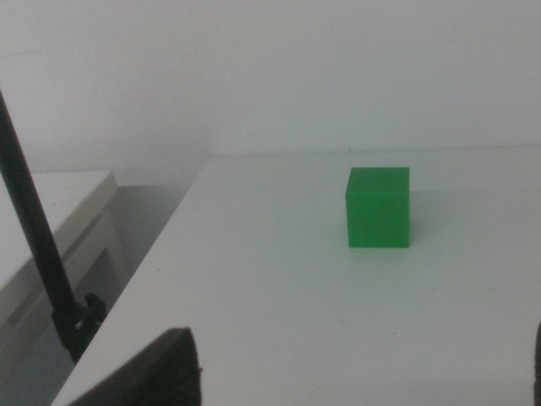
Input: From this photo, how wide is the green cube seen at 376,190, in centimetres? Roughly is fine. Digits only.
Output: 5
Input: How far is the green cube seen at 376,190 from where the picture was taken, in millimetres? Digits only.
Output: 455
